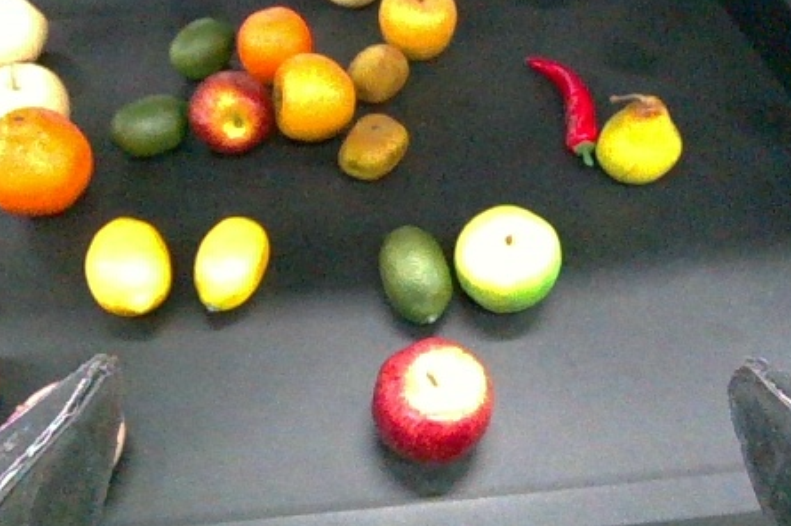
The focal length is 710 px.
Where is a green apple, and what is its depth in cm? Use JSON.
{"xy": [507, 251], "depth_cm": 54.9}
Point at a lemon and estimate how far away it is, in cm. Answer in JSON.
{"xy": [127, 256], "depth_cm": 56.0}
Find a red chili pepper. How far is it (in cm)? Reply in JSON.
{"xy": [582, 132], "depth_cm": 69.6}
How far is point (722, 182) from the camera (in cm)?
67.3
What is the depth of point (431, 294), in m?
0.553
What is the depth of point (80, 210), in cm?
66.7
